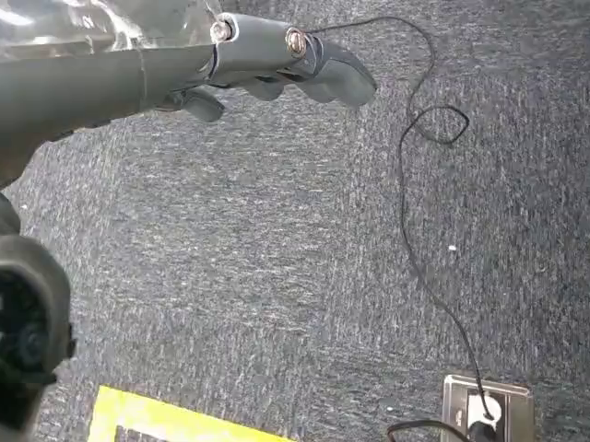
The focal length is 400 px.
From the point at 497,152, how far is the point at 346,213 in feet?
0.852

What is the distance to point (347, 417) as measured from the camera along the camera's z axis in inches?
23.78

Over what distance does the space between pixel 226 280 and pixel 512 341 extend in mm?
462

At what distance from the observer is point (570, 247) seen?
586 millimetres

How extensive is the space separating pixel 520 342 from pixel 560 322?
0.060 m

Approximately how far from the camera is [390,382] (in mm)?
601

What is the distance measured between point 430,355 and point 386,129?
0.384 m

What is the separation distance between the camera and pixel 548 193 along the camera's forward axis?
2.009 ft

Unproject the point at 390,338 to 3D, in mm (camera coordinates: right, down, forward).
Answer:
(147, 183, 619)

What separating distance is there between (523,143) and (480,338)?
31.5cm

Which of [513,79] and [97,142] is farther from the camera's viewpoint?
[97,142]

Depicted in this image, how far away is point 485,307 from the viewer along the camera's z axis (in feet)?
1.951

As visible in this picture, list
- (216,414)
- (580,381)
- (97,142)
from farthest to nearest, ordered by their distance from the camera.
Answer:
(97,142) > (216,414) > (580,381)

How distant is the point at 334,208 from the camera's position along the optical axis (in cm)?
69.8

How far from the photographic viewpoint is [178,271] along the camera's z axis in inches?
29.42

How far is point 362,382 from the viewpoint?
61.2 cm

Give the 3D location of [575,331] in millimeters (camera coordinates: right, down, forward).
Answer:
(385, 153, 556)

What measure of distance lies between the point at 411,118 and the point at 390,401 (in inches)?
18.45

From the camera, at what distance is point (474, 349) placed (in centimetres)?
58.4

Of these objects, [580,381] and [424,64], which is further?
[424,64]

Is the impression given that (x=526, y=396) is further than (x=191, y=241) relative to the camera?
No

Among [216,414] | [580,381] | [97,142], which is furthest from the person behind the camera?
[97,142]

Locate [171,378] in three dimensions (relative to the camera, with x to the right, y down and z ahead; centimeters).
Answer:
(-22.4, 28.3, 69.6)
